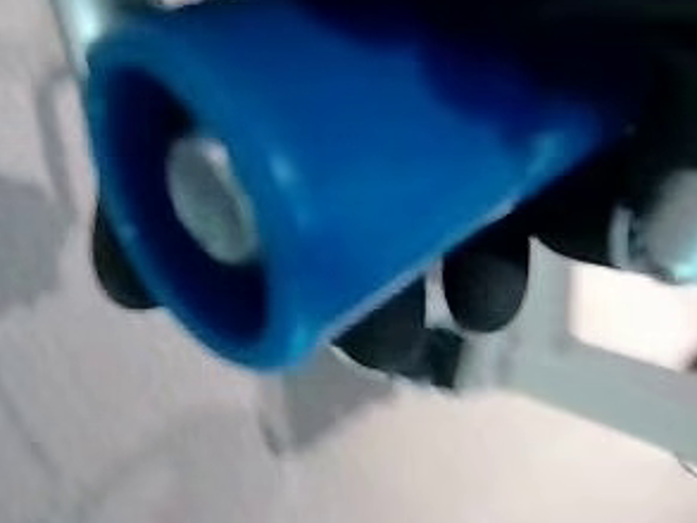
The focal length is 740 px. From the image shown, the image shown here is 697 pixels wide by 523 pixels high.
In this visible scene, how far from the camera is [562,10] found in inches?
2.84

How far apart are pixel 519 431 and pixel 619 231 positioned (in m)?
0.78

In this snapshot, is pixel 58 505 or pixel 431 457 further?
pixel 431 457

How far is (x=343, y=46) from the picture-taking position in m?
0.08

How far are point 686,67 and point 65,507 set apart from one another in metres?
0.50

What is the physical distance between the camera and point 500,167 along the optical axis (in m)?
0.08

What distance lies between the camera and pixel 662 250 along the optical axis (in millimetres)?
92

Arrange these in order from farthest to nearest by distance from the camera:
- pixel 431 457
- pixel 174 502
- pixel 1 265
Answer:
pixel 431 457
pixel 174 502
pixel 1 265

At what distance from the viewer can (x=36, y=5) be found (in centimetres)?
43.6

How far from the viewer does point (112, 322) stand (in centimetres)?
48.6

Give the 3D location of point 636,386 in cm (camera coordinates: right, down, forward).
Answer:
(17.8, 7.7, 45.4)

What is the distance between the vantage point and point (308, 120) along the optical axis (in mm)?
73

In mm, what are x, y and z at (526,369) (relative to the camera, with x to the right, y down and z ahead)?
(122, 74, 503)

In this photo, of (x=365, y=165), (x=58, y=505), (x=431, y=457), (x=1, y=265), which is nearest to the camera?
(x=365, y=165)

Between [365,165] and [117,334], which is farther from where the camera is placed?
[117,334]

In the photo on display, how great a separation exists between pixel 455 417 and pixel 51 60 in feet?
1.62

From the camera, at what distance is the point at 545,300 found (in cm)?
48.7

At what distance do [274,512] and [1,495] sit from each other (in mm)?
224

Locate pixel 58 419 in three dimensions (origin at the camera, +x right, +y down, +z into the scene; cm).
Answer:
(-18.5, 10.1, 46.9)

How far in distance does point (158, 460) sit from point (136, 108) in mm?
474

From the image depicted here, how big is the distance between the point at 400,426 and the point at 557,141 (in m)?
0.63

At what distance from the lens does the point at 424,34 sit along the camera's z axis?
0.08m

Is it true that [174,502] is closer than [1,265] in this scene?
No
